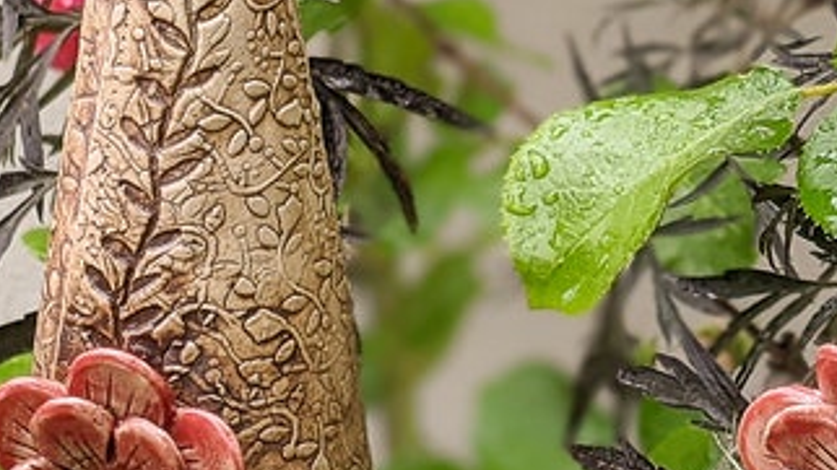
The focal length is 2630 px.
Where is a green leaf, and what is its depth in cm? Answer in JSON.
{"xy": [625, 177], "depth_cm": 50.9}
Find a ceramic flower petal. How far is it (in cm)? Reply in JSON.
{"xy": [835, 447], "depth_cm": 47.0}
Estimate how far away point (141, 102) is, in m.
0.515
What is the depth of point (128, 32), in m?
0.516
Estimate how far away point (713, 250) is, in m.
0.706
